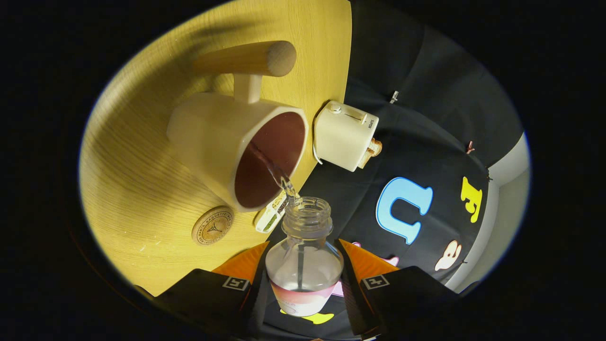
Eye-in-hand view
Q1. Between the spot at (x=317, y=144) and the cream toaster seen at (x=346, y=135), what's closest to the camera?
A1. the cream toaster seen at (x=346, y=135)

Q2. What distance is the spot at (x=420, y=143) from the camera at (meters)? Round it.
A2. about 0.73 meters

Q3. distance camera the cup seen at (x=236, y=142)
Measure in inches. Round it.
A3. about 2 inches

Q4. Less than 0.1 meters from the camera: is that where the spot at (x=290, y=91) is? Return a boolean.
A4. false

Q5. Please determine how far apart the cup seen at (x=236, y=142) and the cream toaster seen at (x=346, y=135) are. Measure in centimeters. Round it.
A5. about 35 centimeters

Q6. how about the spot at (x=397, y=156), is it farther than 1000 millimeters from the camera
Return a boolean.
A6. false

